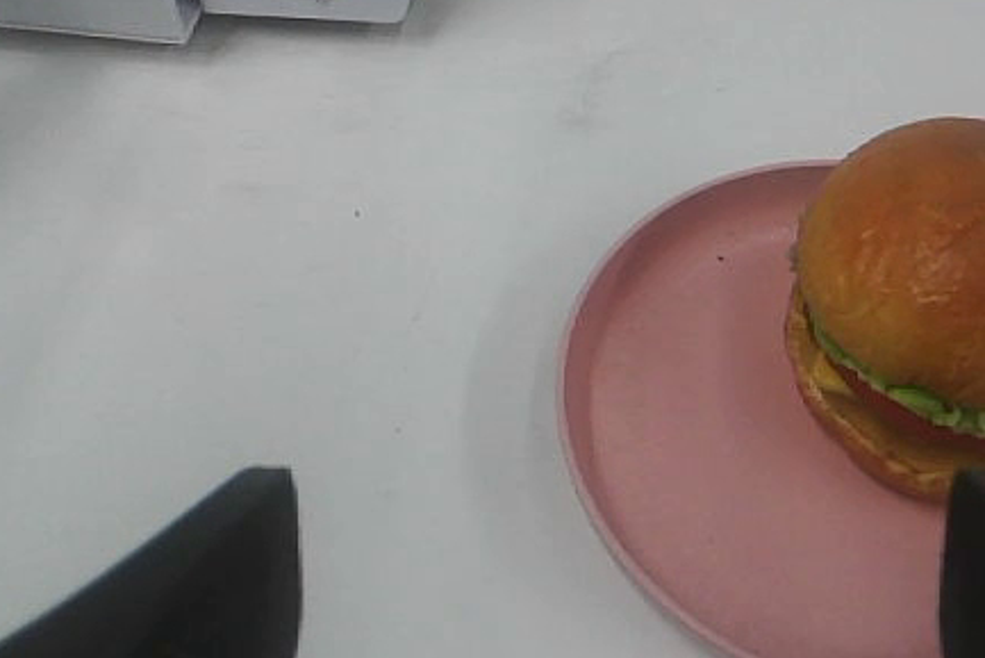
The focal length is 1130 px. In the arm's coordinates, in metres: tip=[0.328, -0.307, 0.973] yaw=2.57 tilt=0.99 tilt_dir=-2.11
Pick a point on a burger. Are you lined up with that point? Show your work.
Burger: pixel (970, 294)
Spot straight below the gripper: below the image
Error right in the image ~ 0.093 m
Error up in the image ~ 0.127 m
Image right, in the arm's axes = (cos(yaw), sin(yaw)) = (cos(2.57), sin(2.57)) = (-0.841, 0.541)
Image up, in the arm's axes = (-sin(yaw), cos(yaw)) = (-0.541, -0.841)
Move = error right * image right + error up * image up = 0.093 * (-0.841, 0.541) + 0.127 * (-0.541, -0.841) = (-0.147, -0.056) m
New position = tip + move = (0.328, -0.307) + (-0.147, -0.056) = (0.181, -0.363) m
Length of the move = sqrt((-0.147)**2 + (-0.056)**2) = 0.157 m
Lined up (within 0.02 m)? 0.157 >= 0.02, so no
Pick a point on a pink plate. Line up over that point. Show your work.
Pink plate: pixel (672, 433)
Spot straight below the gripper: below the image
Error right in the image ~ 0.012 m
Error up in the image ~ 0.134 m
Image right, in the arm's axes = (cos(yaw), sin(yaw)) = (cos(2.57), sin(2.57)) = (-0.841, 0.541)
Image up, in the arm's axes = (-sin(yaw), cos(yaw)) = (-0.541, -0.841)
Move = error right * image right + error up * image up = 0.012 * (-0.841, 0.541) + 0.134 * (-0.541, -0.841) = (-0.083, -0.106) m
New position = tip + move = (0.328, -0.307) + (-0.083, -0.106) = (0.245, -0.413) m
Length of the move = sqrt((-0.083)**2 + (-0.106)**2) = 0.135 m
Lined up to begin with (within 0.02 m)? 0.135 >= 0.02, so no
